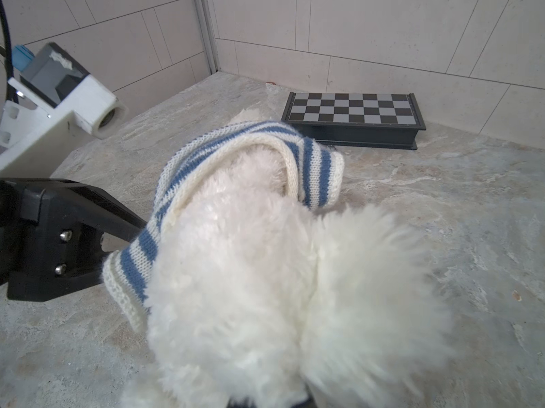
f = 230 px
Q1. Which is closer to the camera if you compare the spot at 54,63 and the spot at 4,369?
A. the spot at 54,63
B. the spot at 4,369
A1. A. the spot at 54,63

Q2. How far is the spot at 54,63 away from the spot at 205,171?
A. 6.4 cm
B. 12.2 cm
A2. B. 12.2 cm

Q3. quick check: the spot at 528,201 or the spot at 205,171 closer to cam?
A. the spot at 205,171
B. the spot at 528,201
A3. A. the spot at 205,171

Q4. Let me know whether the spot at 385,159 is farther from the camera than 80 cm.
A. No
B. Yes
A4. A. No

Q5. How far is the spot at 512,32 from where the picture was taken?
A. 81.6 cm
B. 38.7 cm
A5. B. 38.7 cm

